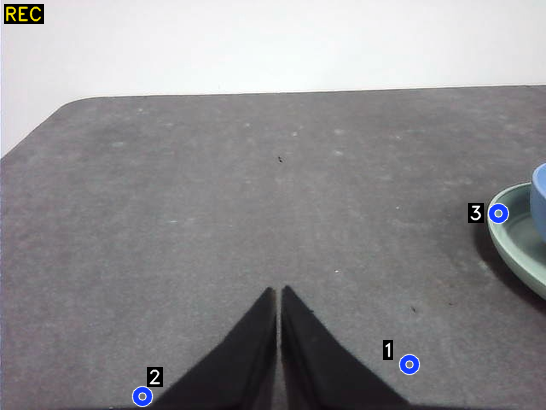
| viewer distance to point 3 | 32.8cm |
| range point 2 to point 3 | 30.1cm |
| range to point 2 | 21.9cm |
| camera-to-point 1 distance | 23.7cm |
